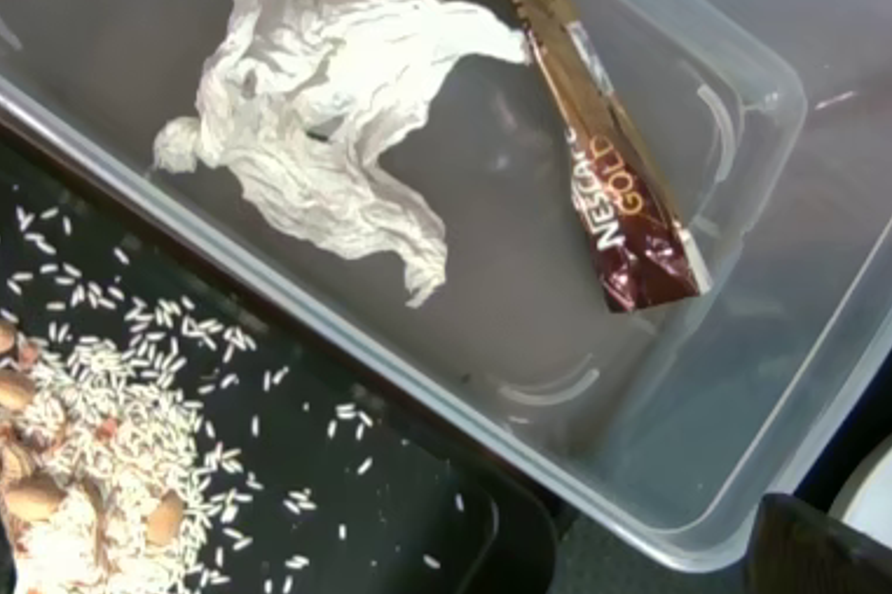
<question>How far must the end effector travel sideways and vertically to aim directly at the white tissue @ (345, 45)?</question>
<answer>13 millimetres to the left / 30 millimetres up</answer>
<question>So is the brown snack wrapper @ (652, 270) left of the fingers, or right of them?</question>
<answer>right</answer>
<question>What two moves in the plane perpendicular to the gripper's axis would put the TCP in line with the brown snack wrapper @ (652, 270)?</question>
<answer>95 millimetres to the right / 46 millimetres down</answer>
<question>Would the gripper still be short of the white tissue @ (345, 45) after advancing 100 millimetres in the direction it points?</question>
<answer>yep</answer>
